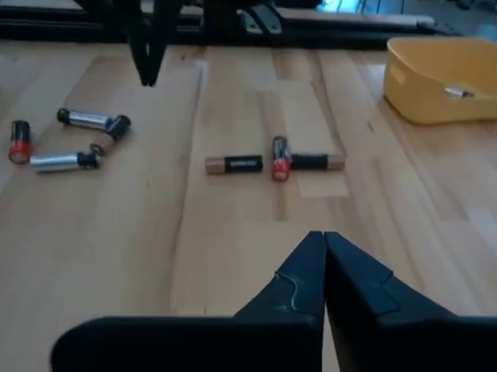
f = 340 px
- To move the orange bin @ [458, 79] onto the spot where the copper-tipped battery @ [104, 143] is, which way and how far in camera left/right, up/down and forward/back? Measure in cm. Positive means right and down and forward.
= (-38.4, 10.4, -14.5)
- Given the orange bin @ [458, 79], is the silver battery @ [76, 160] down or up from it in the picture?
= down
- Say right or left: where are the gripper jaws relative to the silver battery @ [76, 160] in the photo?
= right
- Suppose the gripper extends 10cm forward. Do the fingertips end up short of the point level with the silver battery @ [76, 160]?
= yes
